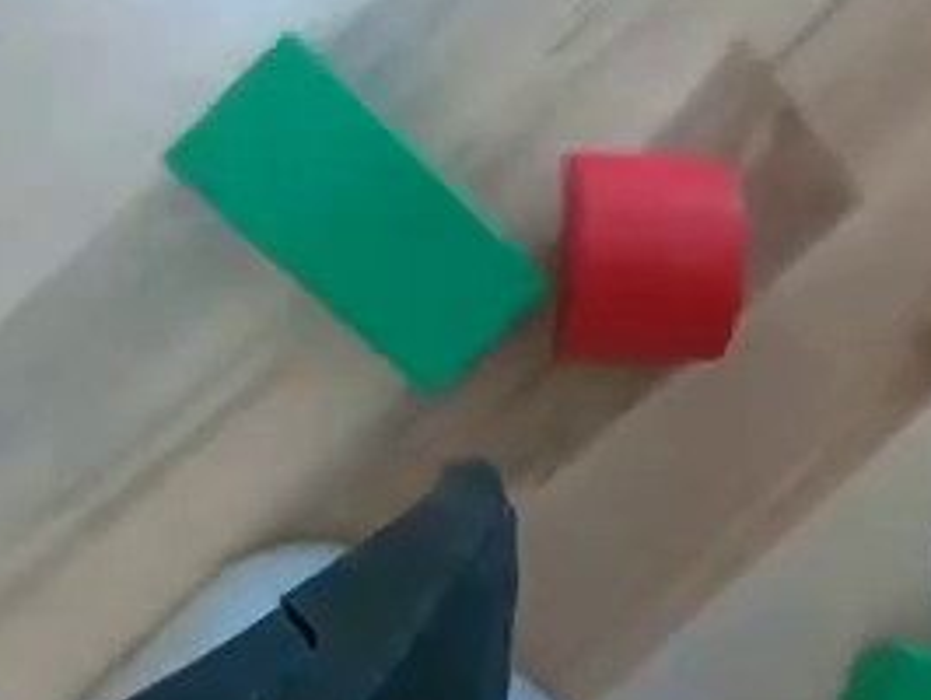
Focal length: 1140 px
Question: Pretend the robot grabs the red cylinder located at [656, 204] and brings it to the green block located at [288, 155]. Does the gripper carry it left or right in the frame?
Answer: Left.

Question: Considering the gripper fingers open to 1 centimetre, is the green block located at [288, 155] narrow enough to fit between them?
Answer: No.

Question: Would you say the red cylinder is narrower than 1 centimetre?
Answer: No.

